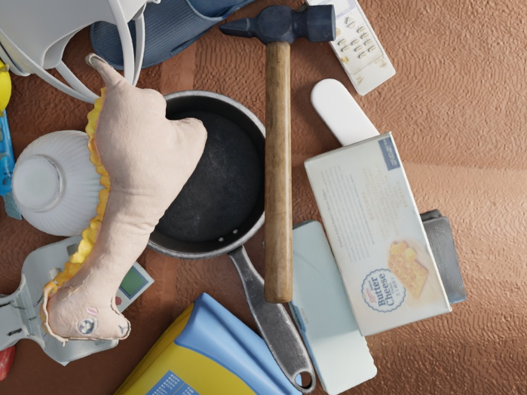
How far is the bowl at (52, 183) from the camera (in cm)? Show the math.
Opposite edges: (59, 130), (59, 236)
Actual size across the line of sight ≈ 11.3 cm
Apparent size = 236 - 130 = 106 px
Focal length ≈ 690 px
Depth = focal length * actual size / apparent size = 690 * 11.3 / 106 = 73.6 cm
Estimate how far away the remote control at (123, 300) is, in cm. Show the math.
Opposite edges: (56, 362), (152, 278)
Actual size across the line of sight ≈ 14.5 cm
Apparent size = sqrt((152 - 56)^2 + (362 - 278)^2) = 128 px
Depth = focal length * actual size / apparent size = 690 * 14.5 / 128 = 78.2 cm
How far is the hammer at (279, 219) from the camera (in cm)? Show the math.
Opposite edges: (241, 18), (288, 302)
Actual size across the line of sight ≈ 31.0 cm
Apparent size = sqrt((288 - 241)^2 + (302 - 18)^2) = 288 px
Depth = focal length * actual size / apparent size = 690 * 31.0 / 288 = 74.3 cm
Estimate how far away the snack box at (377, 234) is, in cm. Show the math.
Opposite edges: (346, 146), (406, 324)
Actual size across the line of sight ≈ 21.2 cm
Apparent size = sqrt((406 - 346)^2 + (324 - 146)^2) = 188 px
Depth = focal length * actual size / apparent size = 690 * 21.2 / 188 = 77.8 cm
